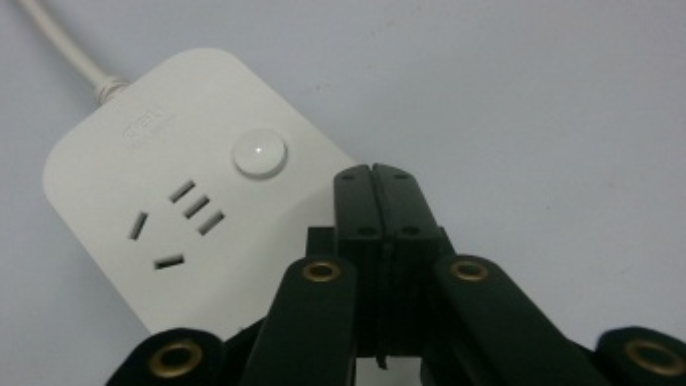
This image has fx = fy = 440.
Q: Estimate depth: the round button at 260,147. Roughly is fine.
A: 12 cm
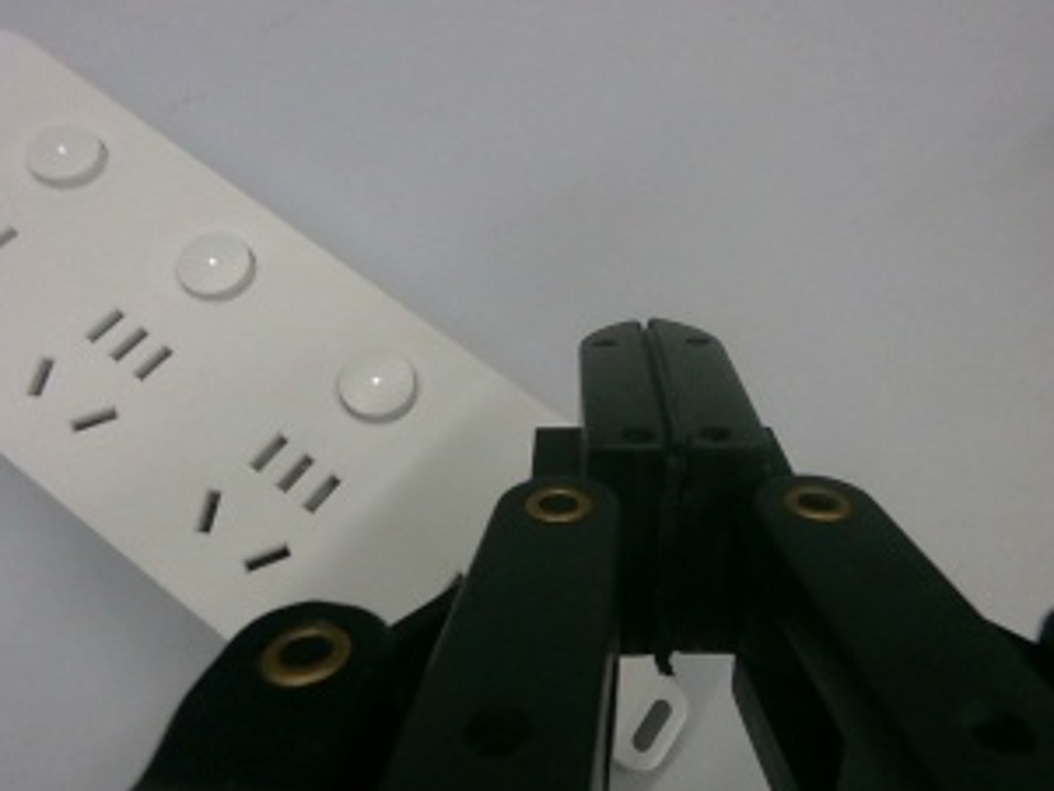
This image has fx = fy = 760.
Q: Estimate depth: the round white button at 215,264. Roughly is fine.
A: 15 cm
